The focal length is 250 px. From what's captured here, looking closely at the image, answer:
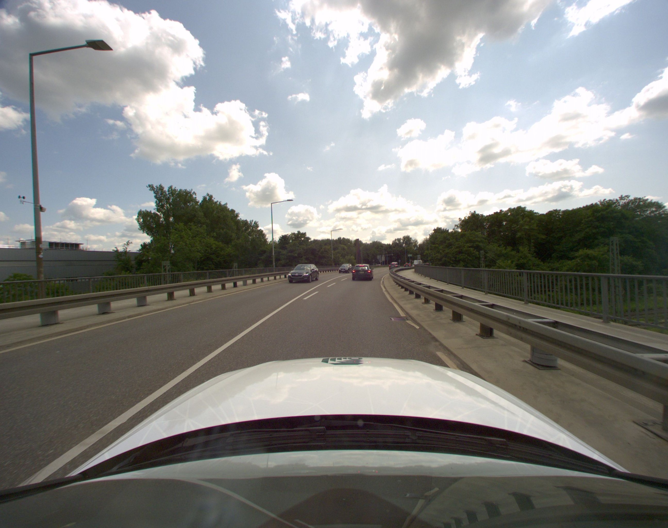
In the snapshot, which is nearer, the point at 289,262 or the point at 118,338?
the point at 118,338

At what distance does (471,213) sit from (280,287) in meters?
78.2

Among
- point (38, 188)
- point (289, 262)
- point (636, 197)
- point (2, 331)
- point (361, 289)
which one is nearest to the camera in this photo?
point (2, 331)

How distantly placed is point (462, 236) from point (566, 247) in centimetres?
2579

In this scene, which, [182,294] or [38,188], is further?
[182,294]

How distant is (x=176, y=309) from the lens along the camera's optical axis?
8519 mm

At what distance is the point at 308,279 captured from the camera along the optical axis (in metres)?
20.3

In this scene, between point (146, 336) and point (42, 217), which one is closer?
point (146, 336)

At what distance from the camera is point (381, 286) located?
16.4 meters

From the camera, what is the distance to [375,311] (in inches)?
315

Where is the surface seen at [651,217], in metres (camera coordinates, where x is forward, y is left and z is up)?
(64.41, -80.75, 11.54)

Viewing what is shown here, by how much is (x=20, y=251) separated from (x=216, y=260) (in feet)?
208

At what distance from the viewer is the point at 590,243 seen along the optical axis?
191 feet

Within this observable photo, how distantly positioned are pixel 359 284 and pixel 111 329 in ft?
45.9

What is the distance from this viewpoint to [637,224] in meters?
58.3

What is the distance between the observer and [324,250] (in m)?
53.9

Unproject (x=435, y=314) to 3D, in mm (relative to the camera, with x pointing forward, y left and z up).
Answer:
(6759, -2631, -1400)

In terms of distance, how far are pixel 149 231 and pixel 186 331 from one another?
8011cm

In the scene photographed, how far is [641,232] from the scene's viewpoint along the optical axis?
189ft

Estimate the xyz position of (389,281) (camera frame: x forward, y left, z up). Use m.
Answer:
(19.33, -3.93, -1.46)

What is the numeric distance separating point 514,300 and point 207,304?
10.8m

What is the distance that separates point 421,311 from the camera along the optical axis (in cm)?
735

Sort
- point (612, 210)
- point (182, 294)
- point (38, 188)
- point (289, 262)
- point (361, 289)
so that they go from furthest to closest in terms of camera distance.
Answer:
point (612, 210)
point (289, 262)
point (361, 289)
point (182, 294)
point (38, 188)
